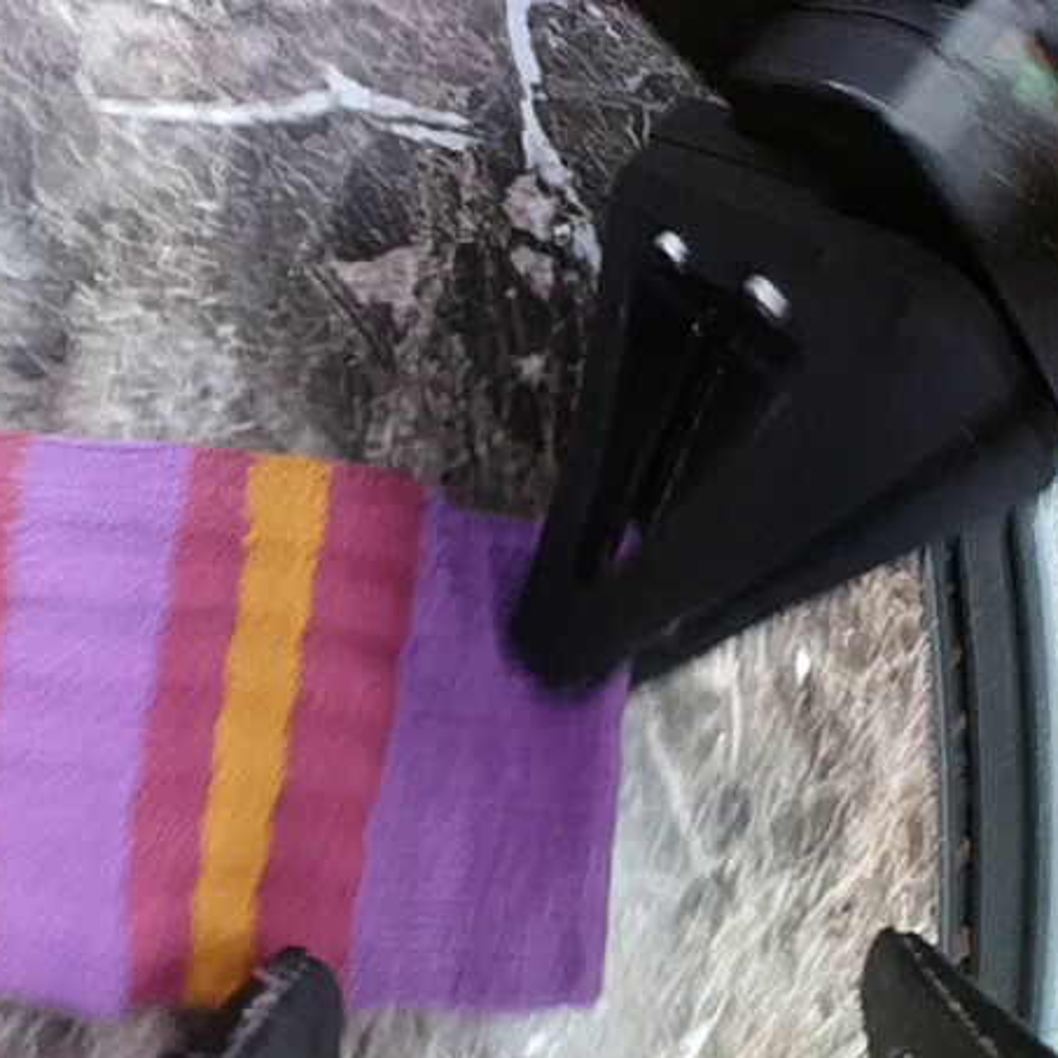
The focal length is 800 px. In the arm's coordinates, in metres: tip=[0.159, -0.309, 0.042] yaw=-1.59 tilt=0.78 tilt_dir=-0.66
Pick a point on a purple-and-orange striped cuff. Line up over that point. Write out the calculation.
Purple-and-orange striped cuff: pixel (197, 711)
Where the gripper would land: (512, 936)
Gap right in the image ≈ -0.047 m
Gap up in the image ≈ 0.036 m
Image right, in the arm's axes = (cos(yaw), sin(yaw)) = (cos(-1.59), sin(-1.59)) = (-0.019, -1.000)
Image up, in the arm's axes = (-sin(yaw), cos(yaw)) = (1.000, -0.019)
Move = gap right × image right + gap up × image up = -0.047 × (-0.019, -1.000) + 0.036 × (1.000, -0.019) = (0.037, 0.046) m
New position = tip + move = (0.159, -0.309) + (0.037, 0.046) = (0.196, -0.263) m
Length of the move = √(0.037² + 0.046²) = 0.059 m
Lined up already (within 0.02 m)? 0.059 ≥ 0.02, so no
